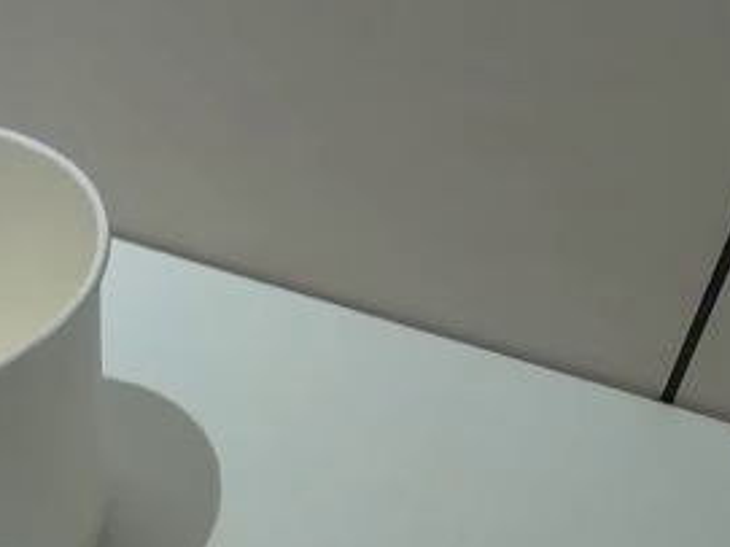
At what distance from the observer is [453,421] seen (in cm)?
33.6

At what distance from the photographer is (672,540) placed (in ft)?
1.006

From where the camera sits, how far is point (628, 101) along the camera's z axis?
0.279 meters

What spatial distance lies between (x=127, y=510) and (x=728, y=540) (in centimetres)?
17.8

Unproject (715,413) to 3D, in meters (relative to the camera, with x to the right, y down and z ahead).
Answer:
(0.116, 0.046, 0.340)

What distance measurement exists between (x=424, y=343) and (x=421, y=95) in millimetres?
93

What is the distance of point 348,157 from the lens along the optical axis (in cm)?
32.2

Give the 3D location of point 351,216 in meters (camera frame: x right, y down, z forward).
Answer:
(-0.004, -0.017, 0.337)

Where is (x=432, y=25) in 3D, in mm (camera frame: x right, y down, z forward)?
(18, -65, 285)

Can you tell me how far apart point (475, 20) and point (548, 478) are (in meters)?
0.139

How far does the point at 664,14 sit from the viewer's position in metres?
0.261

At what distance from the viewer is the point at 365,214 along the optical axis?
335mm

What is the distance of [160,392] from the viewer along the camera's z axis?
0.334m

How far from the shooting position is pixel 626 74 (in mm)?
274

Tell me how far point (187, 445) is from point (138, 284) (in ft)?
0.210

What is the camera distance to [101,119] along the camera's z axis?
0.344 meters

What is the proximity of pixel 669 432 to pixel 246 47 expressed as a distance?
17.7 cm

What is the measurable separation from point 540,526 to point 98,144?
0.605ft

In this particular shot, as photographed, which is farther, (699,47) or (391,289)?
(391,289)
